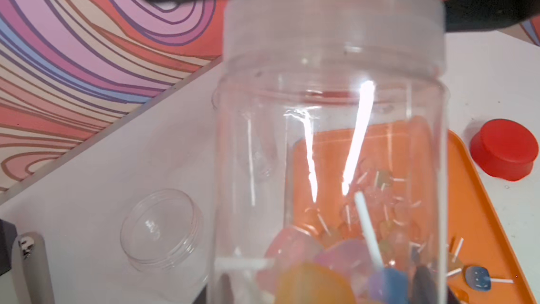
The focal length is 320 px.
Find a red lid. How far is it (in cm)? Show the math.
Pixel: (503, 149)
Opposite edges: (492, 176), (515, 122)
Apparent span = sqrt((515 - 492)^2 + (176 - 122)^2) = 59 px
Actual span: about 7.2 cm
Depth = focal length * actual span / apparent span = 320 * 7.2 / 59 = 39.1 cm
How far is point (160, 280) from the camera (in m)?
0.332
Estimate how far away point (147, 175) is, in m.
0.420
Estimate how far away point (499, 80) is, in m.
0.496
